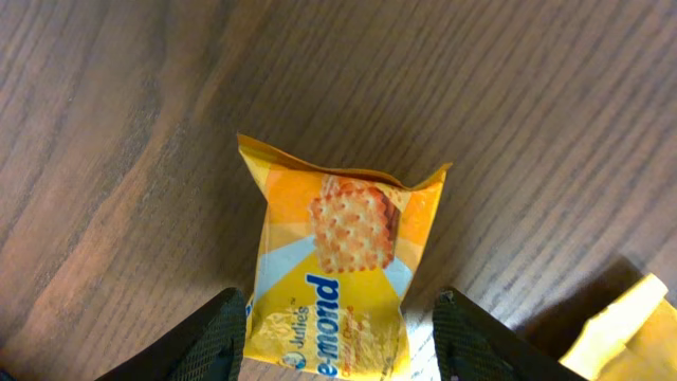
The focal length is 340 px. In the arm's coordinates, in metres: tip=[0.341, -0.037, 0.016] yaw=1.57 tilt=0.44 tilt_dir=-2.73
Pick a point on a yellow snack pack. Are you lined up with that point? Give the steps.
Yellow snack pack: pixel (349, 221)
Spot straight below the gripper: (338, 308)
Error right in the picture ≈ 0.003 m
Error up in the picture ≈ 0.025 m
Picture right, in the arm's axes = (cos(yaw), sin(yaw)) = (cos(1.57), sin(1.57)) = (0.001, 1.000)
Picture up, in the arm's axes = (-sin(yaw), cos(yaw)) = (-1.000, 0.001)
Move = error right × picture right + error up × picture up = 0.003 × (0.001, 1.000) + 0.025 × (-1.000, 0.001) = (-0.025, 0.003) m
Goal = tip + move = (0.341, -0.037) + (-0.025, 0.003) = (0.316, -0.034) m
Distance to move = √((-0.025)² + 0.003²) = 0.025 m
Lined up (within 0.02 m)? 0.025 ≥ 0.02, so no
